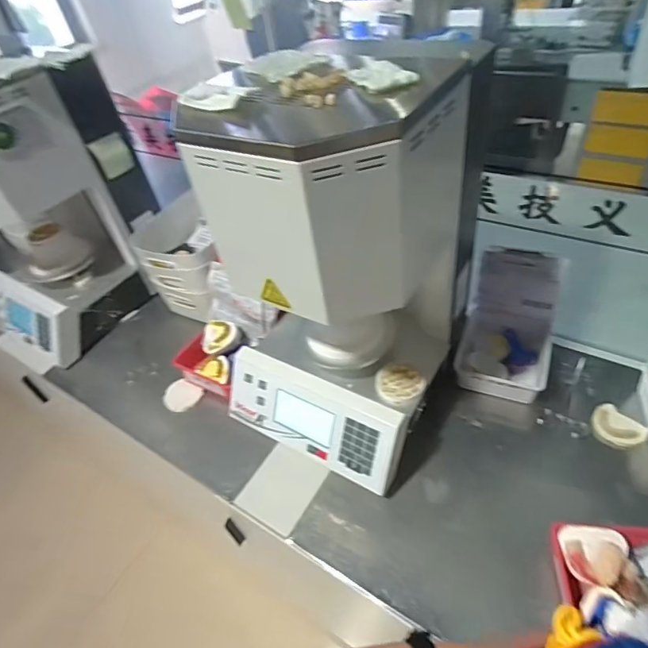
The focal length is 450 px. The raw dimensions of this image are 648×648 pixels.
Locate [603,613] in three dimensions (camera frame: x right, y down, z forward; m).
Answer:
(0.340, 0.351, 0.542)

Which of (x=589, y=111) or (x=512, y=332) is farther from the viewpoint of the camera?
(x=589, y=111)

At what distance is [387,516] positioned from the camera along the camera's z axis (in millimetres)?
718

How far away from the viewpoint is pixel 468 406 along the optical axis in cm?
84.2

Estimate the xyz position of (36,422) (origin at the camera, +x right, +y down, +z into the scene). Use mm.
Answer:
(-1275, 439, 2016)

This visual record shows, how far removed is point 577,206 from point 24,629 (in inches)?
86.53

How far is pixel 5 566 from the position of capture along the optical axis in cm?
174.1

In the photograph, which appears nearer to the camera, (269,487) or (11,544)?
(269,487)

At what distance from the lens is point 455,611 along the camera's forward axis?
613mm

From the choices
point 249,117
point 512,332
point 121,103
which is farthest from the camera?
point 121,103

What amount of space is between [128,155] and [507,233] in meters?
0.862

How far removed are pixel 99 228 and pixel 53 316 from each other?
9.56 inches

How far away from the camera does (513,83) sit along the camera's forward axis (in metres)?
2.238

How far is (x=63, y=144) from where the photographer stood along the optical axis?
92.7 centimetres

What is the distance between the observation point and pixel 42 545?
179.2 cm

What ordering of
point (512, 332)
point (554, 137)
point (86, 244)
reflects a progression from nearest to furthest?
point (512, 332) < point (86, 244) < point (554, 137)

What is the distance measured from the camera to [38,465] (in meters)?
1.936

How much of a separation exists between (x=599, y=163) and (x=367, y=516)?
2.464 meters

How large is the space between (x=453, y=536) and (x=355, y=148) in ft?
1.886

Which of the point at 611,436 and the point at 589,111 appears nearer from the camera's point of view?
the point at 611,436

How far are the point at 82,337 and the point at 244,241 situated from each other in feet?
2.375

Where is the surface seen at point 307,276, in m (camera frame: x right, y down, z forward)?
(-0.018, -0.054, 0.512)

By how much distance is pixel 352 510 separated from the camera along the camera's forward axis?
0.733m
